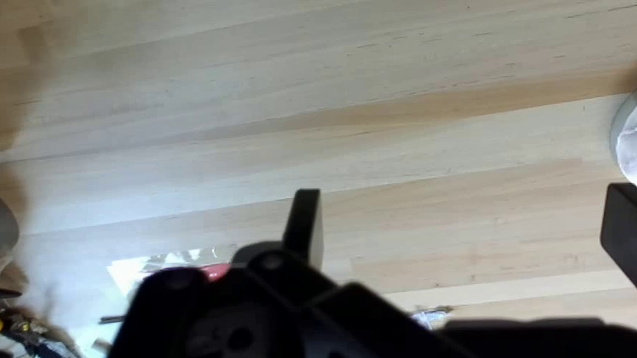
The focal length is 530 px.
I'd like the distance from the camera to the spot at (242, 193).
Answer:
approx. 58.0 cm
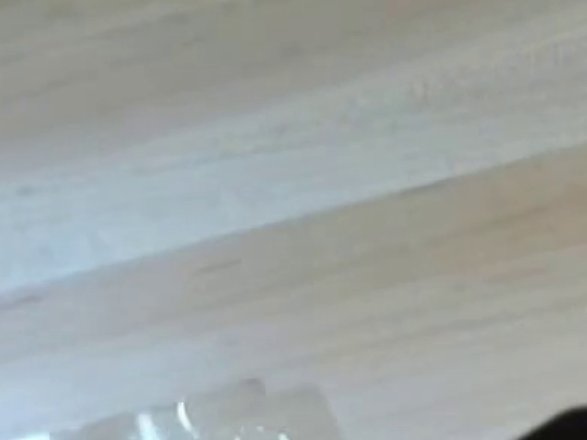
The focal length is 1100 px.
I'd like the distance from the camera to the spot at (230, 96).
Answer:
approx. 32.7 cm
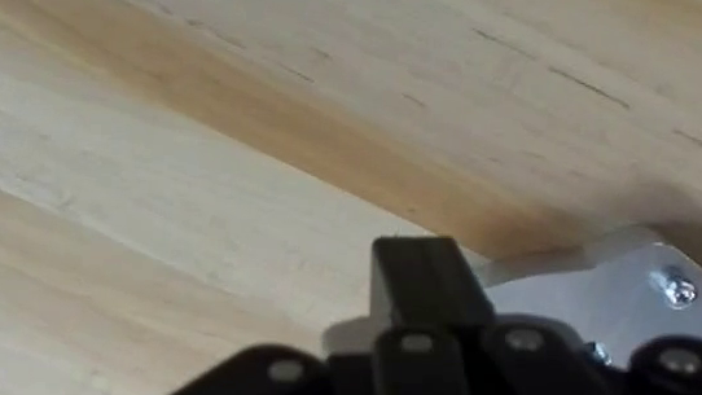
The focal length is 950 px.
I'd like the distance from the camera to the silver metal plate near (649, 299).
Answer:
approx. 40.1 cm
